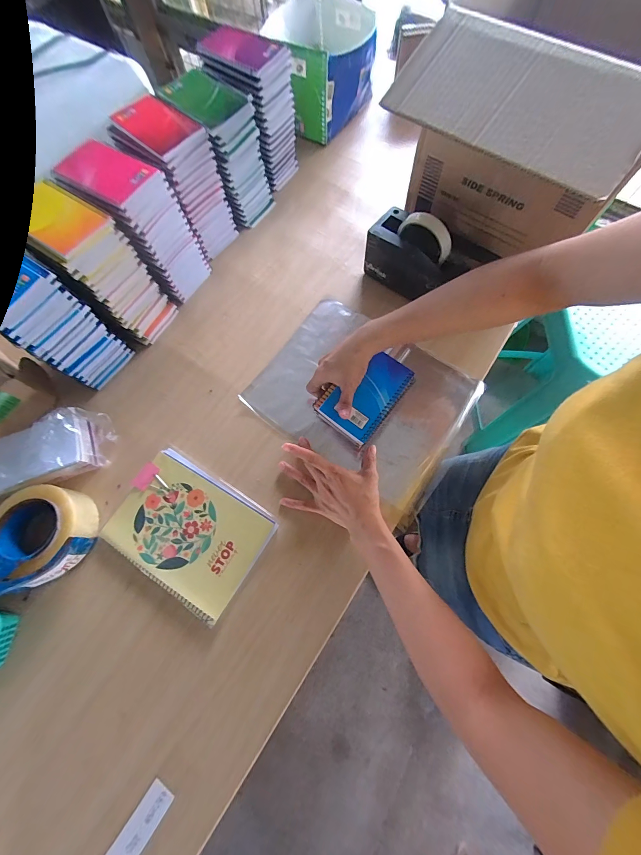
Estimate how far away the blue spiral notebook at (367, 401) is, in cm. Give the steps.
Edges: (390, 356), (335, 430)
Actual size ≈ 14.0 cm
Apparent size = √((390 - 335)² + (430 - 356)²) = 92 px
Focal length ≈ 320 px
Distance = focal length × actual size / apparent size = 320 × 14.0 / 92 = 48.7 cm
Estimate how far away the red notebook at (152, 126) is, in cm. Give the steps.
Edges: (110, 118), (205, 134)
Actual size ≈ 14.9 cm
Apparent size = √((205 - 110)² + (134 - 118)²) = 96 px
Distance = focal length × actual size / apparent size = 320 × 14.9 / 96 = 49.7 cm
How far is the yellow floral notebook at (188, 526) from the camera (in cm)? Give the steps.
Edges: (127, 494), (248, 574)
Actual size ≈ 21.7 cm
Apparent size = √((248 - 127)² + (574 - 494)²) = 145 px
Distance = focal length × actual size / apparent size = 320 × 21.7 / 145 = 47.9 cm
